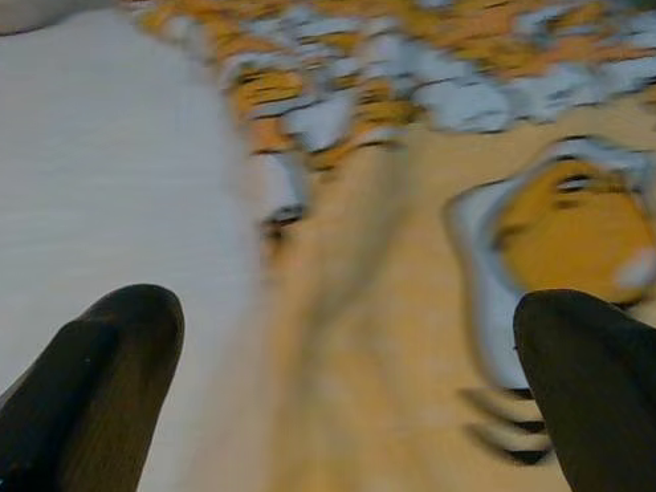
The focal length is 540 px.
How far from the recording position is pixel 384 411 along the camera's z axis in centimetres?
23.3

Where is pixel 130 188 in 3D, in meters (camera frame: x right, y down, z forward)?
(-0.181, -0.052, 0.486)

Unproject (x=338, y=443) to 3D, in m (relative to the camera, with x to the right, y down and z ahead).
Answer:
(0.004, 0.082, 0.220)

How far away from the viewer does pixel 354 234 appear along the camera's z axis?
32.2 cm

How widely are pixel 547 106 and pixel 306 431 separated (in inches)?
16.68

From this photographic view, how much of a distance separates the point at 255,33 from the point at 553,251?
568 millimetres

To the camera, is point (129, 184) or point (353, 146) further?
point (129, 184)

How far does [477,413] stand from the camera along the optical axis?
0.236 metres

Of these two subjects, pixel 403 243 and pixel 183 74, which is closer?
pixel 403 243

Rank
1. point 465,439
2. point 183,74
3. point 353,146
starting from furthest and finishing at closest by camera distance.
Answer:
1. point 183,74
2. point 353,146
3. point 465,439

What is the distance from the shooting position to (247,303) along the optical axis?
0.353m

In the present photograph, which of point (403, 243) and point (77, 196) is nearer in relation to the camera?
point (403, 243)

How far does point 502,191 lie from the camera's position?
387 millimetres

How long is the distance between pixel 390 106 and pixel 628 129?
204 mm

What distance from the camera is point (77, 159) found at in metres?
0.539

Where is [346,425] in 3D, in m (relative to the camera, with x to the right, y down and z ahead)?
(0.008, 0.076, 0.227)

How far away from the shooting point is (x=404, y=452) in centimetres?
21.9

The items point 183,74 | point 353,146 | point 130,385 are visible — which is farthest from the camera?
point 183,74

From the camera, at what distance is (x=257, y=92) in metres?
0.551

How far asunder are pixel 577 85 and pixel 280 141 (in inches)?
12.28

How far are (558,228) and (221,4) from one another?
0.791m

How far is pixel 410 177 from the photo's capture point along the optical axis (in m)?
0.380
